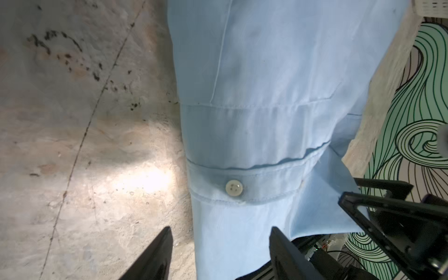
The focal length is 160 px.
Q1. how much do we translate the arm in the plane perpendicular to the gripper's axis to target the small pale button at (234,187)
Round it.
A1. Right: 1 centimetre and up: 1 centimetre

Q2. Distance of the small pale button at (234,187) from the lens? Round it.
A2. 11 centimetres

